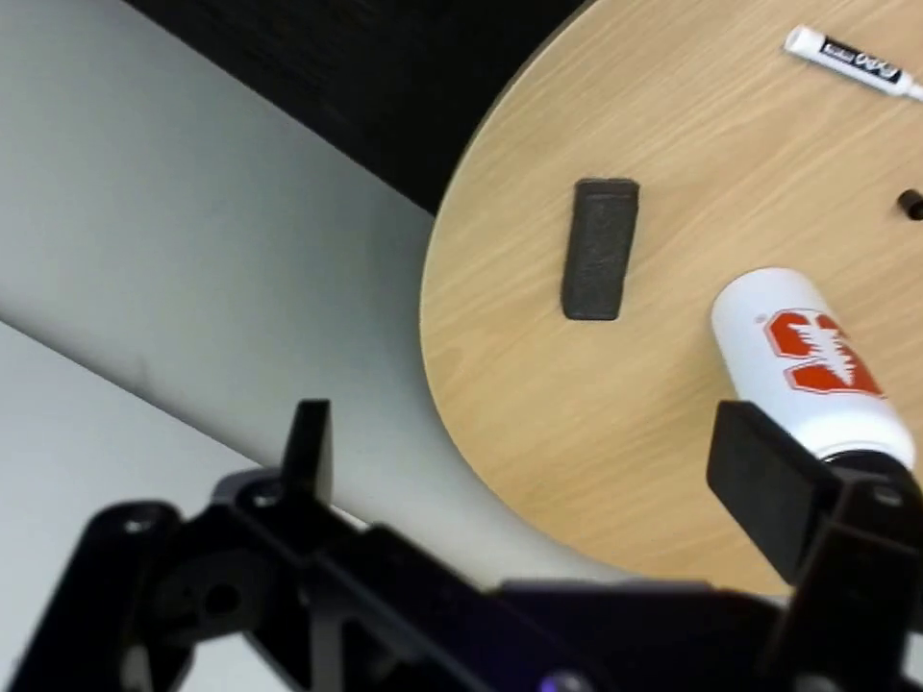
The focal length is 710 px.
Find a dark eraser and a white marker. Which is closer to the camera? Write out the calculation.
Dark eraser: pixel (605, 200), depth ≈ 58.0 cm
White marker: pixel (810, 44), depth ≈ 49.8 cm
Comparison: 49.8 < 58.0
Closer: white marker
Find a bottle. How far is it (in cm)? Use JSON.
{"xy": [797, 368], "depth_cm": 51.3}
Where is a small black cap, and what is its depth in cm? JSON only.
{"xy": [916, 205], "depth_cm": 55.0}
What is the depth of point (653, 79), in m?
0.539
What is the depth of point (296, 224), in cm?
101.2
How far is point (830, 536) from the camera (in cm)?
9.7
